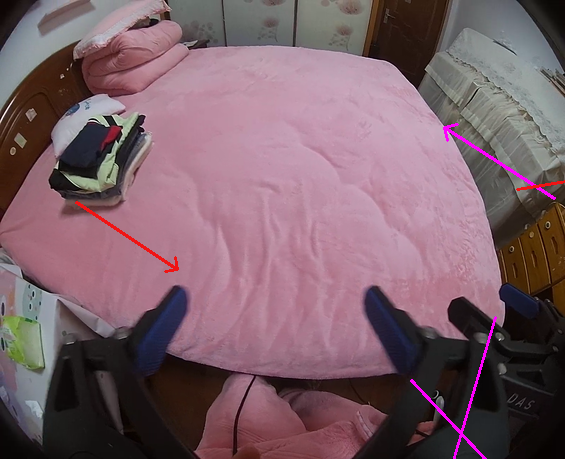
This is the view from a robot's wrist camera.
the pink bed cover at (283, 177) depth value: 0.595 metres.
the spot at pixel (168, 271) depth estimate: 0.469 metres.
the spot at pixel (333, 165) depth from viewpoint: 0.632 metres.
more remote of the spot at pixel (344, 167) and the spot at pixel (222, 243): The spot at pixel (344, 167).
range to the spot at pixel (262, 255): 0.492 metres.
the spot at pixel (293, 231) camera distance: 0.520 metres.
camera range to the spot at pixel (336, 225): 0.529 metres.
